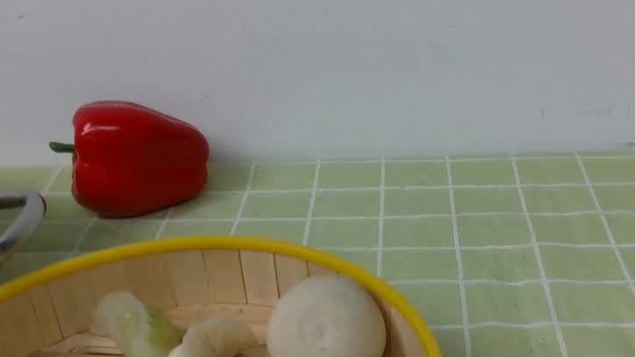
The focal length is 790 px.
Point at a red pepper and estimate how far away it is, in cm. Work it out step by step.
Location: (142, 151)
Edges: (72, 159), (207, 159)
Apparent span = 207 − 72 = 135 px
Real span ≈ 8.8 cm
Distance from the camera = focal length × real span ÷ apparent span = 790 × 8.8 ÷ 135 = 51.5 cm
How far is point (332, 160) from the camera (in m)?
0.602
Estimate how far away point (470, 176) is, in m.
0.571
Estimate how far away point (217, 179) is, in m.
0.581
